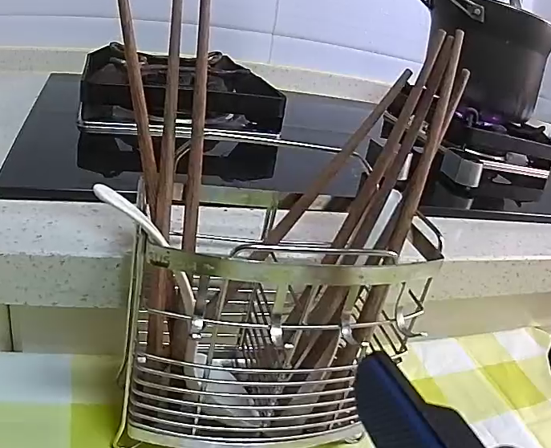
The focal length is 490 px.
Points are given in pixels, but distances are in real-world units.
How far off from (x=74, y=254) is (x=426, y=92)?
0.748ft

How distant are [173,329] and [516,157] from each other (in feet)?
2.03

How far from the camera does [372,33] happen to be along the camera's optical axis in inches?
35.99

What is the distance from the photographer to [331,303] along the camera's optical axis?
0.789ft

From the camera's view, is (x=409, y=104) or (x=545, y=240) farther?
(x=545, y=240)

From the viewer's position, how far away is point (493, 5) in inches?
22.53

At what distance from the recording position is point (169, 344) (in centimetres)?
24.2

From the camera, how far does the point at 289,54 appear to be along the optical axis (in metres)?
0.88

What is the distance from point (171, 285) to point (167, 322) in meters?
0.02

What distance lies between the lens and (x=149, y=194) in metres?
0.25

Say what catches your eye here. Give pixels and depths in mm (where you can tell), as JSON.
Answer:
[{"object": "white spoon", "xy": [129, 206], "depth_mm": 185}, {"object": "wire utensil rack", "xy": [257, 375]}]

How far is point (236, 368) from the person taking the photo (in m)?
0.26

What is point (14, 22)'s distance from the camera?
69.2cm

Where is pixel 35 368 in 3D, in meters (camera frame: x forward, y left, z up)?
(0.302, 0.161, -0.101)

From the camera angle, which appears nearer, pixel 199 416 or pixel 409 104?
pixel 199 416

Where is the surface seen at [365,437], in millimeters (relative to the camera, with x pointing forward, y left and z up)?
(319, -69, -145)

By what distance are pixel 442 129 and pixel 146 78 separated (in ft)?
1.03

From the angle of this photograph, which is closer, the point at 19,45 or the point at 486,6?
the point at 486,6
